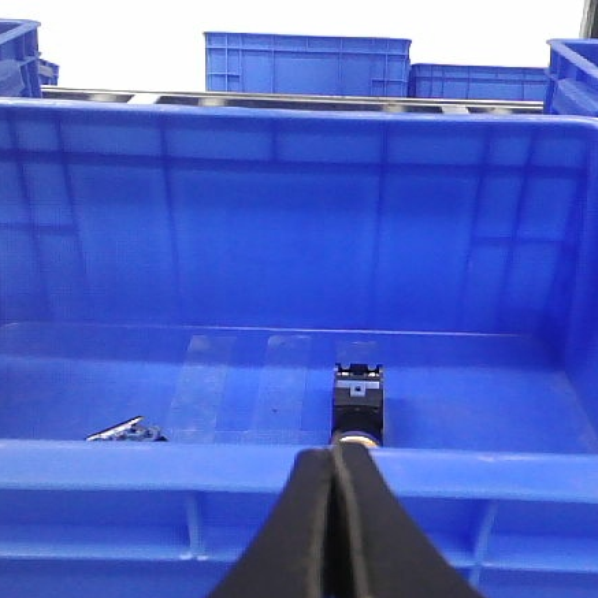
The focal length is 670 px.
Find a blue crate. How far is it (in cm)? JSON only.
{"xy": [244, 62], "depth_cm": 109.0}
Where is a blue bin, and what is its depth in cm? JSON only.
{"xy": [431, 81], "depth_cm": 123.8}
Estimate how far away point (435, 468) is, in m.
0.15
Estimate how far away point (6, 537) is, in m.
0.17
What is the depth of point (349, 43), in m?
1.07
